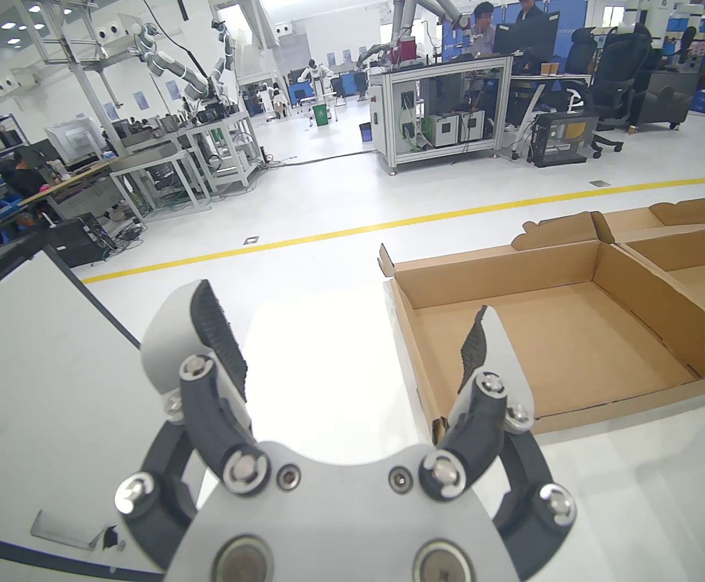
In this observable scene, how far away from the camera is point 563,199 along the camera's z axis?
6.329ft

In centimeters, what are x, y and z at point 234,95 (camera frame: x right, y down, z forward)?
(-168.9, -308.3, 391.4)

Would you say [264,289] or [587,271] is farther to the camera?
[264,289]

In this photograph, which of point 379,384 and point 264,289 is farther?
point 264,289

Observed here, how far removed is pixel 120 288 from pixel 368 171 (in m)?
2.73

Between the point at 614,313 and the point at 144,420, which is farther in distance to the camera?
the point at 144,420

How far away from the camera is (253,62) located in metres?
5.24

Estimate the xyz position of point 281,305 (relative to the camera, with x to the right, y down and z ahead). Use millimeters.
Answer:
(-113, 20, 482)

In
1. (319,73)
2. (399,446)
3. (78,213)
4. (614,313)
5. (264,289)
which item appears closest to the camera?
(399,446)

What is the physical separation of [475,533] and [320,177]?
349.6cm

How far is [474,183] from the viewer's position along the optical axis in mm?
2370

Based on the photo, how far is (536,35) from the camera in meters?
2.11

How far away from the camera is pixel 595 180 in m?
2.08

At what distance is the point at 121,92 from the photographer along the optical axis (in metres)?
3.76

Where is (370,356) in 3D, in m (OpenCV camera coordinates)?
(0.038, 0.087, 0.371)

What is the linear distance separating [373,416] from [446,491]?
0.27 m

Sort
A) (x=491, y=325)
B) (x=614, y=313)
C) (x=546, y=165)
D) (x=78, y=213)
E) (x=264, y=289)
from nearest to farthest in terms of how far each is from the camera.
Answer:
(x=491, y=325) → (x=614, y=313) → (x=264, y=289) → (x=546, y=165) → (x=78, y=213)

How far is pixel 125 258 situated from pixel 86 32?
306.4cm

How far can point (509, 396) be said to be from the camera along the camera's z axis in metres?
0.08

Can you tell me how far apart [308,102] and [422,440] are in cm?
755.0

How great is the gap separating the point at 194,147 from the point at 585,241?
3880mm

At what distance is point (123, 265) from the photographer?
94.92 inches

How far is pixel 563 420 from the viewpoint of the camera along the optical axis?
0.735 ft
